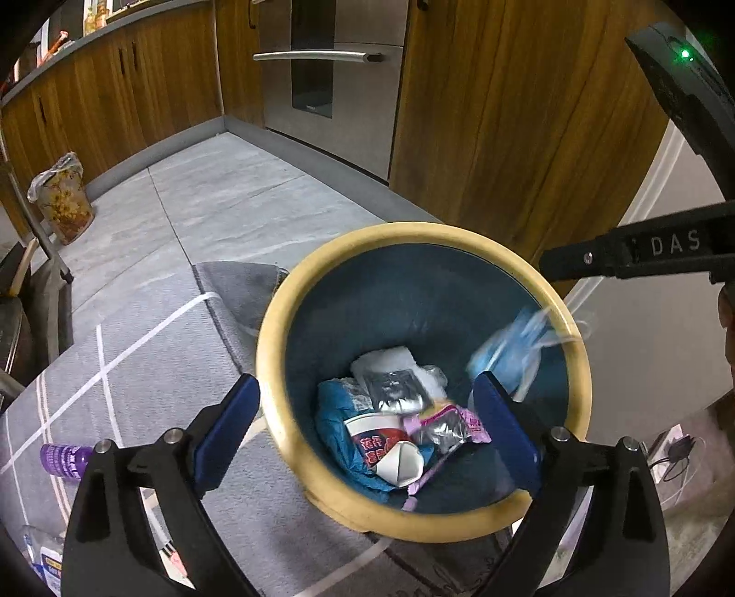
Prompt: please estimate depth for the surface at column 279, row 318
I need it in m.
Response: Maybe 0.187 m.

Prompt: please estimate depth for the surface at column 293, row 526
I need it in m.
Response: Maybe 0.129 m.

Prompt: please estimate depth for the surface at column 583, row 421
I need it in m.
Response: Maybe 0.146 m.

Prompt: please estimate depth for the surface at column 240, row 224
I need it in m.
Response: Maybe 0.653 m.

Prompt: please estimate depth for the surface at column 503, row 105
I need it in m.
Response: Maybe 0.306 m.

Prompt: please estimate depth for the surface at column 574, row 360
I need it in m.
Response: Maybe 0.183 m.

